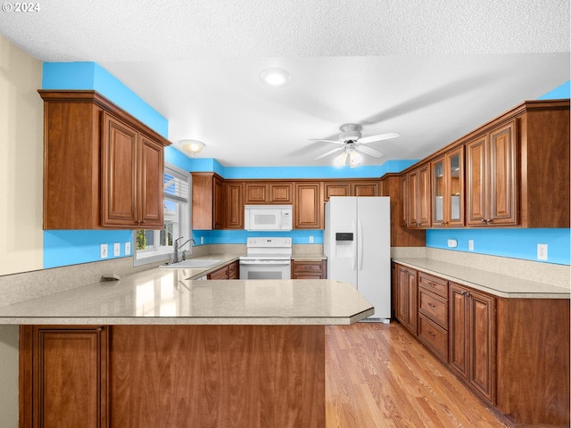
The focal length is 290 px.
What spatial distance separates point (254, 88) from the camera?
219cm

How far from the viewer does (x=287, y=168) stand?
5047mm

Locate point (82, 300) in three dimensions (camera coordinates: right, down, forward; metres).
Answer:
(-1.13, 0.49, 1.59)

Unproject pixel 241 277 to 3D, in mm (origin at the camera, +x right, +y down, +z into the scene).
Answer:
(-676, 977, 4371)

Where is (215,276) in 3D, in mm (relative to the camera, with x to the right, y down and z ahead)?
(-819, 736, 3338)

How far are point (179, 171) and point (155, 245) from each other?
1.11 meters

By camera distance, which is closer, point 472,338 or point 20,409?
point 20,409

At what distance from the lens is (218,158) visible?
4.41 metres

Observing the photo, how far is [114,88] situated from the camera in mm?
2027

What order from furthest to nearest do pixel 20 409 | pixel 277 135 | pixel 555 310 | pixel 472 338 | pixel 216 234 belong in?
pixel 216 234 → pixel 277 135 → pixel 472 338 → pixel 555 310 → pixel 20 409

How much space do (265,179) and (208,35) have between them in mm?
3456

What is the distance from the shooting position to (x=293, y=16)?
1.32 meters

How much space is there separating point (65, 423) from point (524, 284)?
3046mm

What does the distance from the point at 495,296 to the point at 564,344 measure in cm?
48

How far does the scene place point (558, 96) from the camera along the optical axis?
2168 millimetres

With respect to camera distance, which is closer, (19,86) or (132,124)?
(19,86)

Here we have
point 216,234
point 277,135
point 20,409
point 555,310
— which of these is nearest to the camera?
point 20,409

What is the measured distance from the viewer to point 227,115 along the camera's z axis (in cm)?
272

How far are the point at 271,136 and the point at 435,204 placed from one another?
2.11 m

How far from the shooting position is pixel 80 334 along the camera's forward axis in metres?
1.45

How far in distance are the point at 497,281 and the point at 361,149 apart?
5.61 ft

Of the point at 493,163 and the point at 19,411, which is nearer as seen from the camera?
the point at 19,411

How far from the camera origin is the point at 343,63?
1.87m
